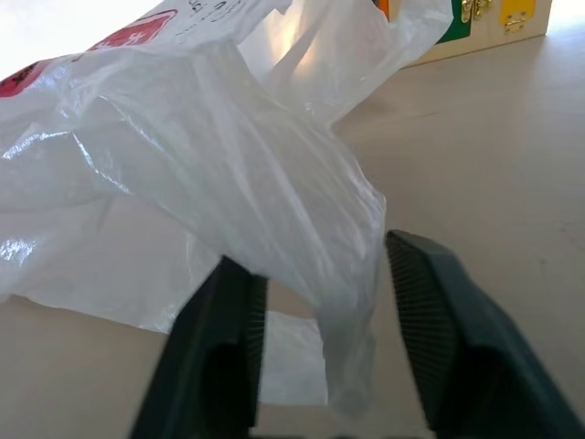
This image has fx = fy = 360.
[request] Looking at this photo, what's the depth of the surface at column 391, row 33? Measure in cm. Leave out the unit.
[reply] 28
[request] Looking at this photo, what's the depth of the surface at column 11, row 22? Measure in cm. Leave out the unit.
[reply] 64
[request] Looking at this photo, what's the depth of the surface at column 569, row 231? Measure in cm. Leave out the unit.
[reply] 16
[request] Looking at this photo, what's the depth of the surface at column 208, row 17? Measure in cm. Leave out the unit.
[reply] 22
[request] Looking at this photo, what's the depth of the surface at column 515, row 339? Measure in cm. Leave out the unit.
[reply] 6
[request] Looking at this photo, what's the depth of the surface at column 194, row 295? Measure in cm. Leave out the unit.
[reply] 7
